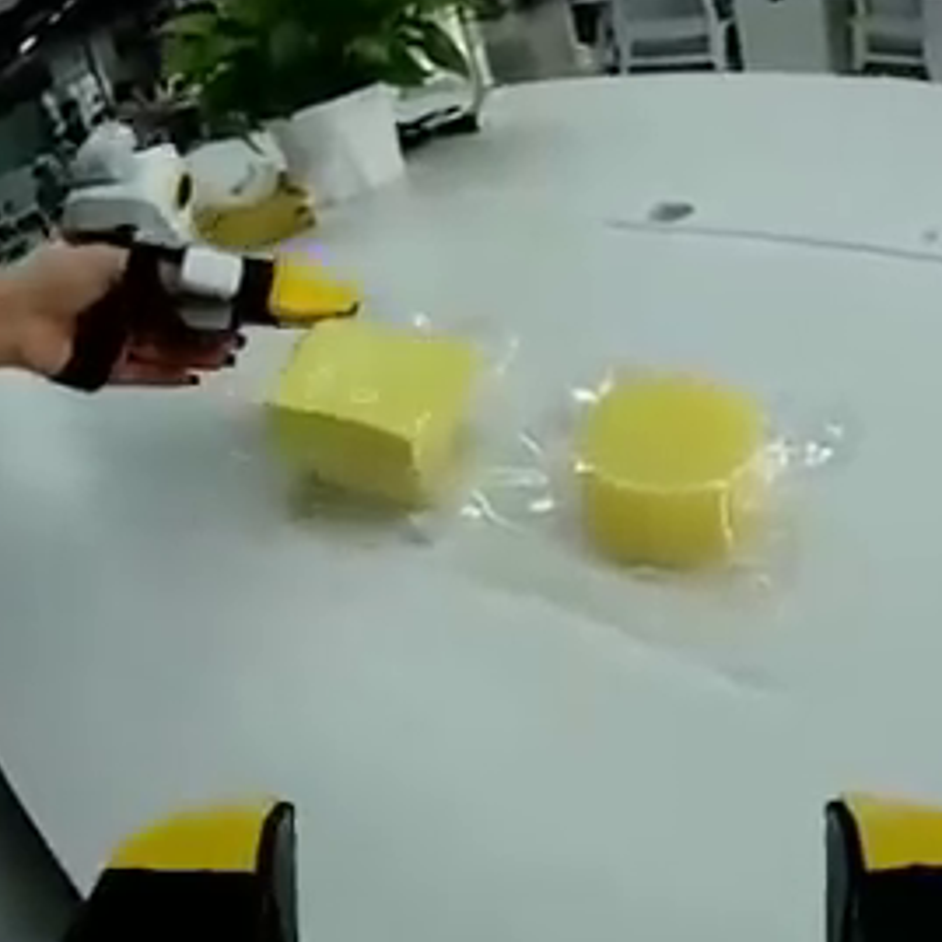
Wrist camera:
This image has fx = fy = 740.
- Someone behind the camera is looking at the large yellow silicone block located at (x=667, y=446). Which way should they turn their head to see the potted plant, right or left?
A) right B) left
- B
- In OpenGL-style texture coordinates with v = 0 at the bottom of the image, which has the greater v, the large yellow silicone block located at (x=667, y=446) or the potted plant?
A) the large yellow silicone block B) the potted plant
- B
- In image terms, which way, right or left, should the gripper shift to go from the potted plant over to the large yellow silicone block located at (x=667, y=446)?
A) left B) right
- B
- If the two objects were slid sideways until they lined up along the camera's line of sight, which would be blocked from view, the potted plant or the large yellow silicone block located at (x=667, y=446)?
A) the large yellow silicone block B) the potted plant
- B
